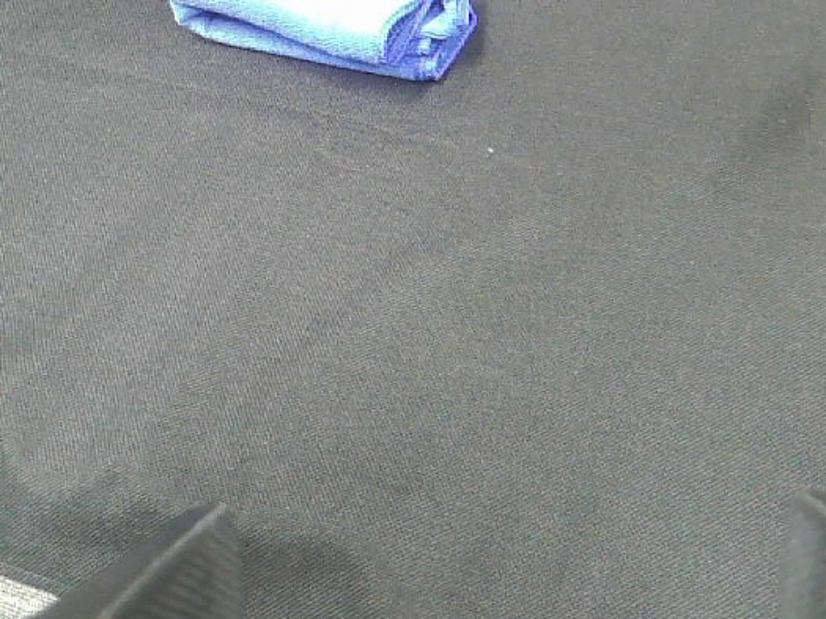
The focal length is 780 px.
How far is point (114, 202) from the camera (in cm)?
44.5
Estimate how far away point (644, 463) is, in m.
0.363
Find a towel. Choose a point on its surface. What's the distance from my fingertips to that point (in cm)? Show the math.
Where the fingertips would meet: at (505, 555), depth ≈ 12.0 cm
Towel: at (328, 25), depth ≈ 45.8 cm
Forward = object depth - fingertip depth = 45.8 - 12.0 = 33.8 cm
Right of the fingertips ≈ -10.2 cm
Down from the fingertips ≈ -21.9 cm
Total distance = √(forward² + right² + down²) = √(33.8² + (-10.2)² + (-21.9)²) = 41.5 cm
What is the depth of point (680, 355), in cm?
39.0
